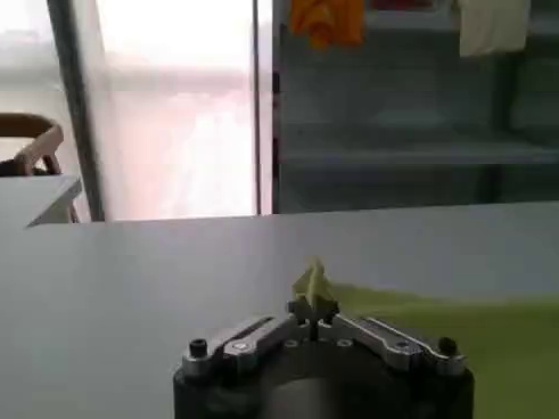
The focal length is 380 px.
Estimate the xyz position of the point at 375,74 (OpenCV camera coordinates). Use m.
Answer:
(0.343, -0.482, 1.338)

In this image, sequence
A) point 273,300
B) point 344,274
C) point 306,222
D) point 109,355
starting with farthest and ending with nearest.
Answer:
point 306,222 > point 344,274 > point 273,300 > point 109,355

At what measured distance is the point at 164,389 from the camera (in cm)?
24.5

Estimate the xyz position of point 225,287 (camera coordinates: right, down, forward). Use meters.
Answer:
(-0.050, 0.073, 0.353)

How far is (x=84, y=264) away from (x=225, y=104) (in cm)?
122.5

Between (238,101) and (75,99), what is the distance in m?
0.63

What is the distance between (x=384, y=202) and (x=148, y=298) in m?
1.29

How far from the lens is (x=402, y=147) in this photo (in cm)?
113.0

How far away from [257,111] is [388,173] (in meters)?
0.56

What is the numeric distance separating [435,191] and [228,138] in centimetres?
87.7

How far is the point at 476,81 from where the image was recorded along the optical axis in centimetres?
139.4

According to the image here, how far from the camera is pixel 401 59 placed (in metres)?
1.33

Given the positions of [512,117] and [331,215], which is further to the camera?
[512,117]

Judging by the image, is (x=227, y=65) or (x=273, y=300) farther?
(x=227, y=65)

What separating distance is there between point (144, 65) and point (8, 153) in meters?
0.63

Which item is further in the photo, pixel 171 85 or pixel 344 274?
pixel 171 85

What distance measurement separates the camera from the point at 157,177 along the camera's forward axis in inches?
63.62

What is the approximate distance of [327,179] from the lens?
1.44 metres

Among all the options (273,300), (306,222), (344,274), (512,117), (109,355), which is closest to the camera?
(109,355)

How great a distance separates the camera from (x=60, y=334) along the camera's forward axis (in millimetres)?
293

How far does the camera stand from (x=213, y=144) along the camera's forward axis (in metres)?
1.57

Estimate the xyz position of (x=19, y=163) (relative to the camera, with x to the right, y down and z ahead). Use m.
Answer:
(-0.735, -0.130, 1.074)

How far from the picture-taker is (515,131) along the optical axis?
1378 millimetres
